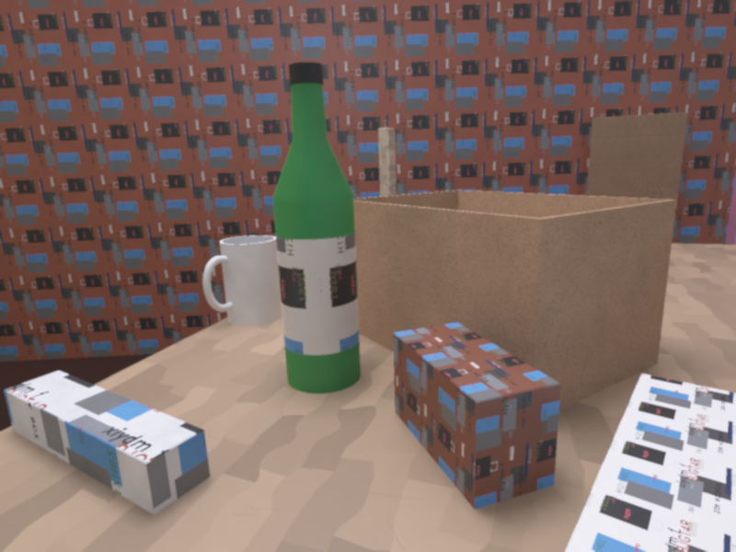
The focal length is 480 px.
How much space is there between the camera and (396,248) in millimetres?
515

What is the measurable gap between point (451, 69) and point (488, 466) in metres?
2.72

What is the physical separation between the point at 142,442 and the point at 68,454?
0.09 meters

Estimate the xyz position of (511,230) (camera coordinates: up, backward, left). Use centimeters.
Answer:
(3.6, -37.8, -11.4)

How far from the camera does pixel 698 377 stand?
464 millimetres

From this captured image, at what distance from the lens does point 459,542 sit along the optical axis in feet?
0.90

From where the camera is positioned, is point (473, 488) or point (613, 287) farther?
point (613, 287)

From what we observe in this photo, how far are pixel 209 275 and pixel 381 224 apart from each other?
0.817ft

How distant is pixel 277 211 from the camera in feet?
1.42

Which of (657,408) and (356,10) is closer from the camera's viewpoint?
(657,408)

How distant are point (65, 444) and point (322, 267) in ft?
0.79

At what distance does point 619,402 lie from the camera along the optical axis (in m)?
0.42

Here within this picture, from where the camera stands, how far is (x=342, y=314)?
1.471 ft

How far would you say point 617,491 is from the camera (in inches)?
8.98

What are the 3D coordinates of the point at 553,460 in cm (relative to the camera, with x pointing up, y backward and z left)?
(-12.2, -31.4, -12.2)

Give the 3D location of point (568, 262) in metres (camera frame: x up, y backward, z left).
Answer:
(0.011, -0.381, -0.160)

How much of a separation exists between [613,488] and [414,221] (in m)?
0.30

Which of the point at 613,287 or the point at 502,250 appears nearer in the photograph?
the point at 502,250

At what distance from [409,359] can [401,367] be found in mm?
22

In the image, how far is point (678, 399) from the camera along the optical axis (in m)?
0.31

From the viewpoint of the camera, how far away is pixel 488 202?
0.65 m

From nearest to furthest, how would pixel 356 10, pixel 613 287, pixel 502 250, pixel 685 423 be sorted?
1. pixel 685 423
2. pixel 502 250
3. pixel 613 287
4. pixel 356 10

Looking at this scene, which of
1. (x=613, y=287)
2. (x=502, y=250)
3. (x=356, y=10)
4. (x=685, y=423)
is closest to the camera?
(x=685, y=423)
